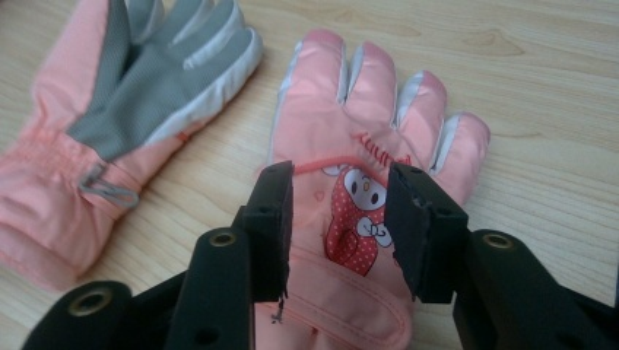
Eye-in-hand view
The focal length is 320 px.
**depth of the cartoon-printed glove seen at (373, 197)
In millimeters, please. Digits only.**
142

**Please report how much more distance separates the camera from the surface at (237, 82) than from the surface at (229, 314). In millimeters, please. Digits only.**
152

**How far apart, point to point, are the surface at (356, 25) and the cartoon-printed glove seen at (373, 197), in millimeters? Digits only.**
154

**Please estimate how far the surface at (336, 146) lies from the surface at (613, 149). In millimeters, please. Digits only.**
153

